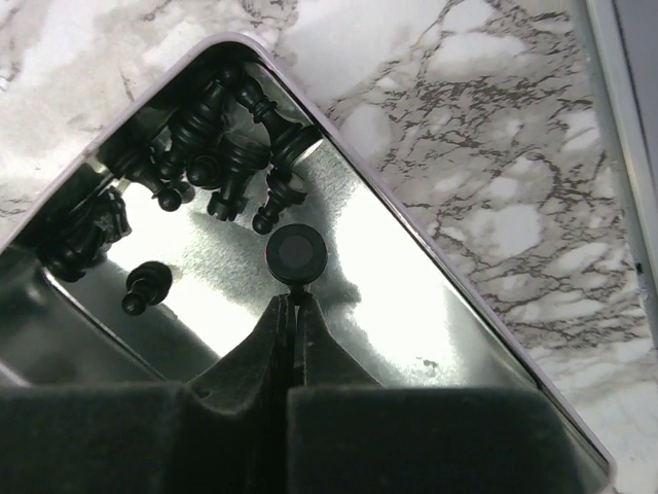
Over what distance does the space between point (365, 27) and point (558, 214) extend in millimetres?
103

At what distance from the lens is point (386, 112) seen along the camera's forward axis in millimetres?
162

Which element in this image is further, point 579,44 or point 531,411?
point 579,44

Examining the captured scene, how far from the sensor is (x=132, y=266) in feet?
0.554

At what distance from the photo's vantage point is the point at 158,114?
12.9 cm

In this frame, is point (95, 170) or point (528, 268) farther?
point (528, 268)

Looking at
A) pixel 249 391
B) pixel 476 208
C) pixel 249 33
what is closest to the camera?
pixel 249 391

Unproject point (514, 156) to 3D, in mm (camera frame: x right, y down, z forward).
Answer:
(70, -34, 171)

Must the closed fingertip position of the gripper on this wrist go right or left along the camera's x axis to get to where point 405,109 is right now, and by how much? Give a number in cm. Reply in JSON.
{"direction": "right", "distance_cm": 3.8}

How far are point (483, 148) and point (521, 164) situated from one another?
0.65 inches

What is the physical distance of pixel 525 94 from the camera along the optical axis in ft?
0.540

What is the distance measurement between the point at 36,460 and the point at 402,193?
0.153 meters

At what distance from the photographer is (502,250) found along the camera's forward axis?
180 mm

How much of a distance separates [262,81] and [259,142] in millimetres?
20

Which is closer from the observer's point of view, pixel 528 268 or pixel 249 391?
pixel 249 391

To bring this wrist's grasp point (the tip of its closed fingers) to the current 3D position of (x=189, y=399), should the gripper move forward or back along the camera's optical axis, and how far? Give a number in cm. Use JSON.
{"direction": "back", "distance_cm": 11.1}

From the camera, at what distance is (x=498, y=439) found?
0.031 m

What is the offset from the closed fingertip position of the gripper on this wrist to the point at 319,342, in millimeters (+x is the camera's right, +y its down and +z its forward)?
(8, 2, -48)

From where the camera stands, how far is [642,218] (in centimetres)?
23.9

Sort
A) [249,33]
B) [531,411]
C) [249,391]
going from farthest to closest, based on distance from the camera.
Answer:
[249,33] > [249,391] > [531,411]

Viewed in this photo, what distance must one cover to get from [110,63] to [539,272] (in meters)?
0.180

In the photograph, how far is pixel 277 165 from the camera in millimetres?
145

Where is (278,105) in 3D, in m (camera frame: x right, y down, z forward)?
(-0.017, -0.048, 0.151)

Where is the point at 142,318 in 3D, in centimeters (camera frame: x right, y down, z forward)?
(-7.4, 2.9, 17.5)

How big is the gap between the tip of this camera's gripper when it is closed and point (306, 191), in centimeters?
4.3

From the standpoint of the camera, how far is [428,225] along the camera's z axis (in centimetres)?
17.5

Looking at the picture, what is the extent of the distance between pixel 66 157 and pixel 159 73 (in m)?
0.045
